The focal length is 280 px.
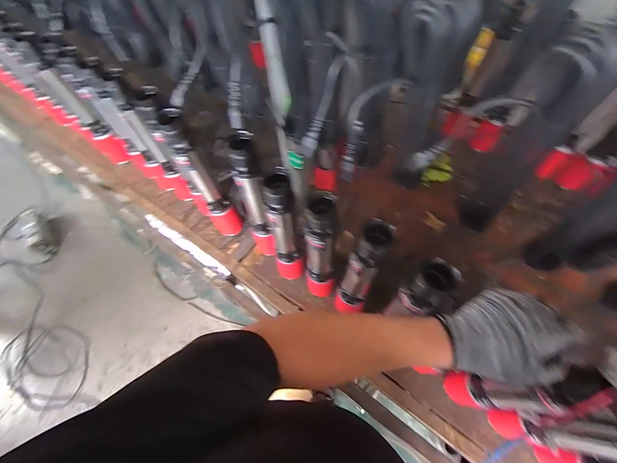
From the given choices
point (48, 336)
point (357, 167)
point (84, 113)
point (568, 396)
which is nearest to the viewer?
point (568, 396)

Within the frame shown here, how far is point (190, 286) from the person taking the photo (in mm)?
1674

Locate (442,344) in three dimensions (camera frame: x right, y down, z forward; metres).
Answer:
(0.166, 0.140, 0.343)

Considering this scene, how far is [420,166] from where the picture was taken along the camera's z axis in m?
0.42

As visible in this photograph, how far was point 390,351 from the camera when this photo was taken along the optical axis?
0.37 metres

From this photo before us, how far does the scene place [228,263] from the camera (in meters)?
0.88

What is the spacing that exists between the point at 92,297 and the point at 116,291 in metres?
0.13

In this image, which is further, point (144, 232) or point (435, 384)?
point (144, 232)

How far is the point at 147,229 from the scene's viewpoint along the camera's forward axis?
170.2 centimetres

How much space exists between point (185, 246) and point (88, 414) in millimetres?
1300

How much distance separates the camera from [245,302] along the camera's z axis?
0.82 m

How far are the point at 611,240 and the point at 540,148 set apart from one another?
0.813 ft

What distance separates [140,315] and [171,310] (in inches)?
6.69

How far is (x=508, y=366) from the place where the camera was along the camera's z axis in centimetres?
32.0

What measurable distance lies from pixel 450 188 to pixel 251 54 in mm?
750

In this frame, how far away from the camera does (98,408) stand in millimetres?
226

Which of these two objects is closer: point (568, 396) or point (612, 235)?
point (568, 396)

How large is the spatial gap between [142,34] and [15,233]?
5.856 ft

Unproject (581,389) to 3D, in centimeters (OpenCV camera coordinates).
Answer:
(33.9, 19.7, 34.4)

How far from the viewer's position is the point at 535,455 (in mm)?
644

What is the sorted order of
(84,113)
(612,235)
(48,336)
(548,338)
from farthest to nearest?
(48,336)
(84,113)
(612,235)
(548,338)

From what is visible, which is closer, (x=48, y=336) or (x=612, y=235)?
(x=612, y=235)

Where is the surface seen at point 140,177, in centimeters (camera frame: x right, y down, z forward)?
(-66.3, -21.3, 109.4)
